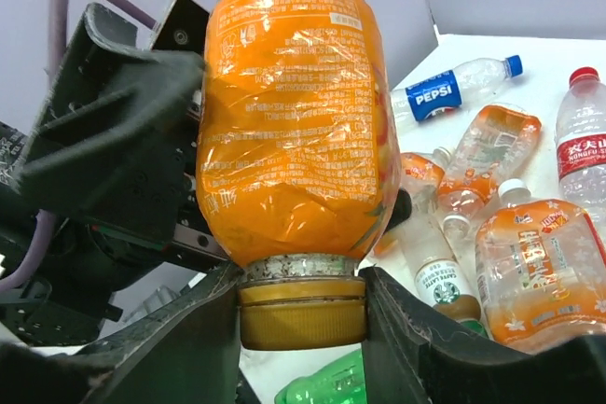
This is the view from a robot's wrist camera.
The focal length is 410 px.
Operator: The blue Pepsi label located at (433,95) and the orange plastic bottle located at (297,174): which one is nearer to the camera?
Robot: Pretty sure it's the orange plastic bottle.
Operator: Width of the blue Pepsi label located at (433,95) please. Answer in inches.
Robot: I'd say 2.9 in.
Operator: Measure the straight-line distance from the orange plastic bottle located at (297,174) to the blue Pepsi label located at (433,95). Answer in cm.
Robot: It's about 58.0 cm.
